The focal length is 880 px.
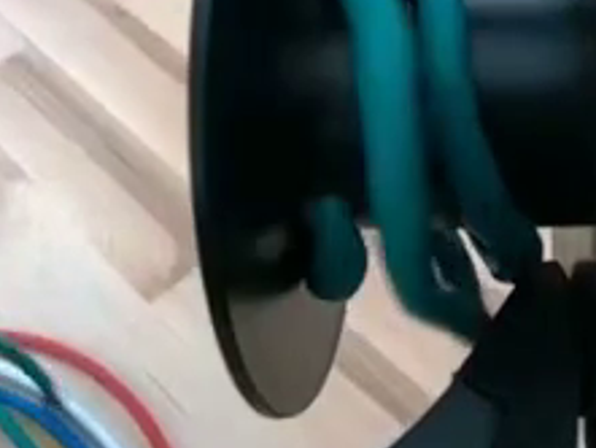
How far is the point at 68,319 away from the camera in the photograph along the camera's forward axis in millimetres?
351

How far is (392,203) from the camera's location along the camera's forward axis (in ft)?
0.33

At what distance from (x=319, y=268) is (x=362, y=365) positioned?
19.7 centimetres

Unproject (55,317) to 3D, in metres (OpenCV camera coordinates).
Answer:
(-0.087, 0.034, 0.354)

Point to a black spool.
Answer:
(535, 112)

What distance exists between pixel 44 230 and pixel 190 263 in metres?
0.07

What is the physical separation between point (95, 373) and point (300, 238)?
0.763 ft

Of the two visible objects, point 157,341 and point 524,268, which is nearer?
point 524,268

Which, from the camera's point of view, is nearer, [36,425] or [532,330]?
[532,330]

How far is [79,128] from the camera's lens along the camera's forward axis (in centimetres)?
41.9

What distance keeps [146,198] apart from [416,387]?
147 mm

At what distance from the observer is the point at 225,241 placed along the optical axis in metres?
0.10

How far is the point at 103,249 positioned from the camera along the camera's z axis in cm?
36.8

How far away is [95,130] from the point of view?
1.360 ft

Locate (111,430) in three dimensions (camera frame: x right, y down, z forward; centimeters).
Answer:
(-5.9, 6.8, 31.4)

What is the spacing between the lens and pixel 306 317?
0.11 meters

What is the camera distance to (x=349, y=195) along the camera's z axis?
0.11 meters

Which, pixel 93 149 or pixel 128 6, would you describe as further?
pixel 128 6
